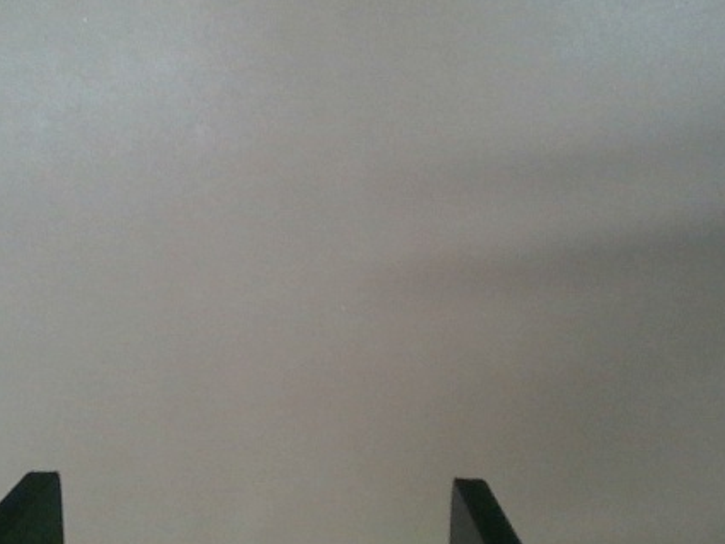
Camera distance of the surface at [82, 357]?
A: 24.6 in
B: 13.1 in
A
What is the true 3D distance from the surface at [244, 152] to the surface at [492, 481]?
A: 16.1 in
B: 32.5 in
A
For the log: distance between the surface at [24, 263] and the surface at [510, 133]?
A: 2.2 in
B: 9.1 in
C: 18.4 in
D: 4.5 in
C
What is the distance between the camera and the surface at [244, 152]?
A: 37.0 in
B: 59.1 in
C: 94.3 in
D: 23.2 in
D
